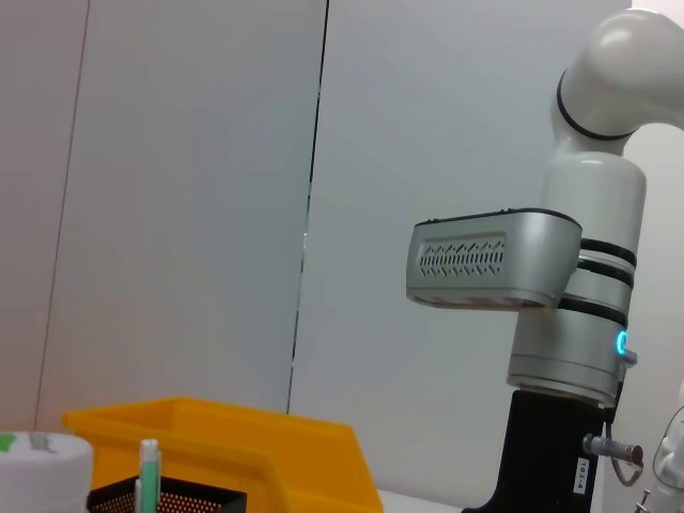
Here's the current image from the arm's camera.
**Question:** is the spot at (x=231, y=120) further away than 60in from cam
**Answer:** No.

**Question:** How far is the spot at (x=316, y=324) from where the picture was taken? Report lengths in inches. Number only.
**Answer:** 34.8

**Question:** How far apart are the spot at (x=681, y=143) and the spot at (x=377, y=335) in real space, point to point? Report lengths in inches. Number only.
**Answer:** 73.5

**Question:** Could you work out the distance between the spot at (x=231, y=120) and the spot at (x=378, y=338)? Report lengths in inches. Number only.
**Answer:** 13.1

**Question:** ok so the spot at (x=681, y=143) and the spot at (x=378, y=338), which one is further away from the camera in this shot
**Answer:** spot at (x=681, y=143)

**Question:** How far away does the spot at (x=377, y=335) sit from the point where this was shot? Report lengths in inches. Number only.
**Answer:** 33.5

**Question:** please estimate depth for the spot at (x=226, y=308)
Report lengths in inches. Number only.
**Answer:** 29.8

